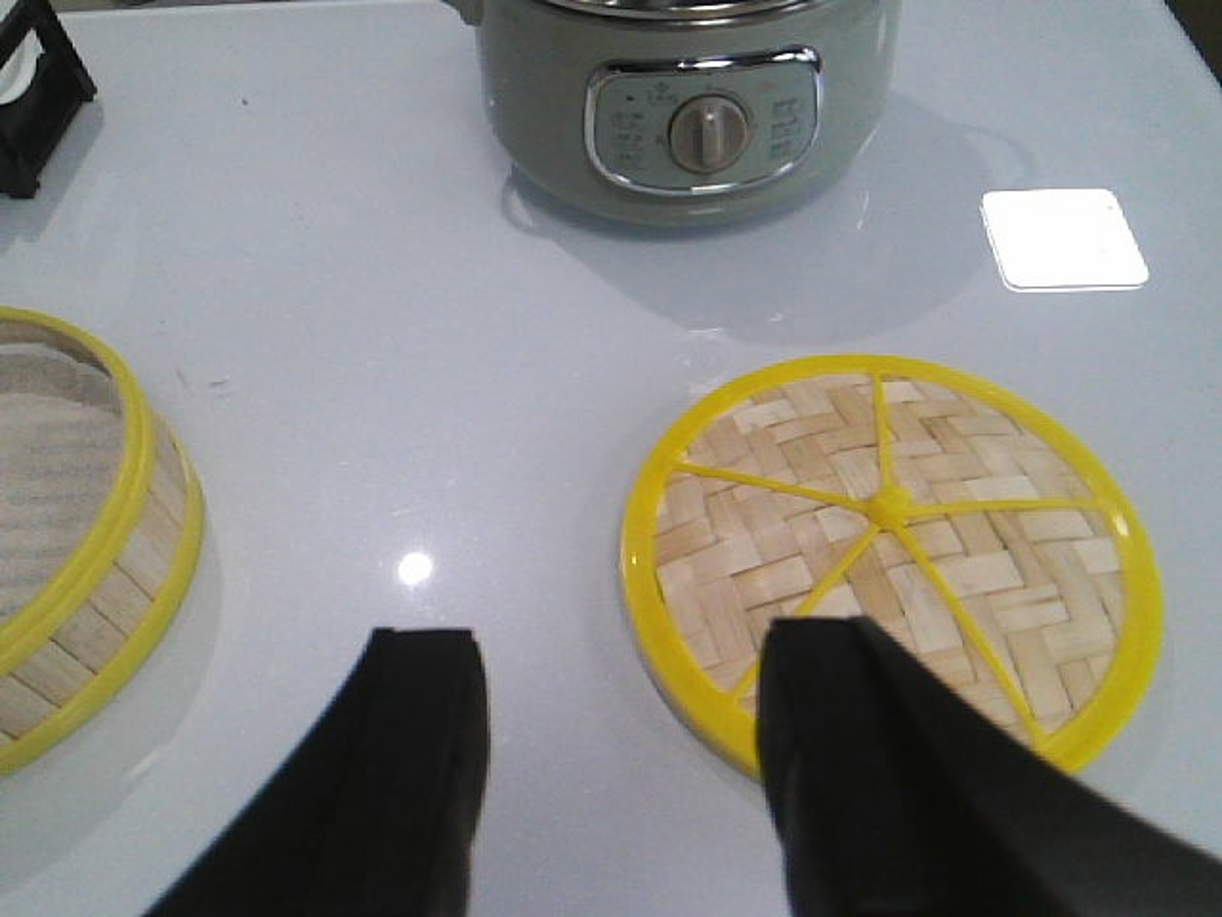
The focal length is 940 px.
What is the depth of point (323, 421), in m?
0.485
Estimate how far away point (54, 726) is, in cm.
37.9
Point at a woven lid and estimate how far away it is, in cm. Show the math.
Pixel: (888, 488)
Opposite edges: (623, 565), (1152, 559)
Apparent size = sqrt((1152 - 623)**2 + (565 - 559)**2) = 529 px
True size ~ 22.0 cm
Distance = focal length * true size / apparent size = 940 * 22.0 / 529 = 39.1 cm
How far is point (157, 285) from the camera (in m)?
0.553
